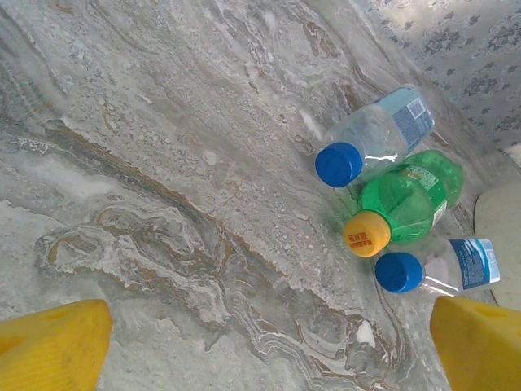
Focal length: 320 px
If you read the photo like a line of Hebrew text, does the blue cap near [399, 272] come before or after the middle?
1: after
2: before
2
Viewed in portrait after a clockwise quarter-turn, does the orange cap near [367, 234] lie toward the top or bottom?
1: bottom
2: top
1
